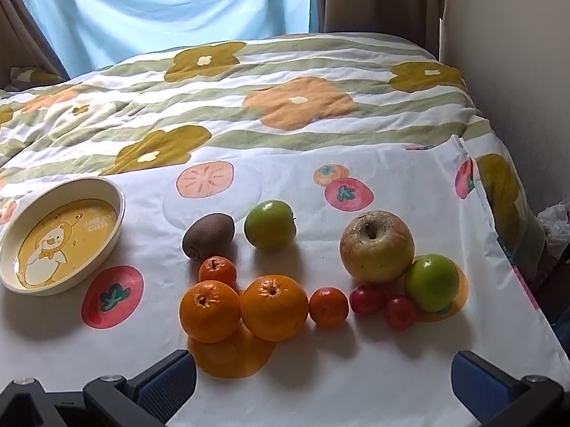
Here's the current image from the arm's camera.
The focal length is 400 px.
> When the yellow-red apple is pulled away from the kiwi, which side of the yellow-red apple goes first, right or left?
Right
> Counting the yellow-red apple and the kiwi, how many lie further right in the image than the kiwi: one or none?
One
